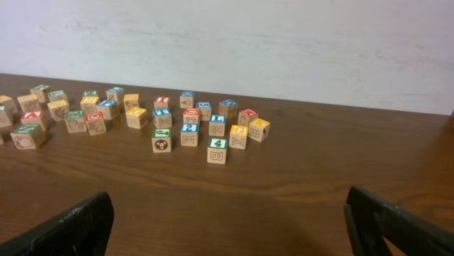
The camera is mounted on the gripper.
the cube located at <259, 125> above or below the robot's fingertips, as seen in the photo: Above.
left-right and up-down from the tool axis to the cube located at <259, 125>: 6.2 centimetres to the right, 10.5 centimetres down.
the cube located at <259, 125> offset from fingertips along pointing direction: 32.2 centimetres.
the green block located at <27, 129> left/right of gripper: Left.
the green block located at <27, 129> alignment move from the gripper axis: 32.3 centimetres to the left, 8.6 centimetres down.
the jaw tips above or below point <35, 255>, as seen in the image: Above.
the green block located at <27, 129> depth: 37.0 centimetres.
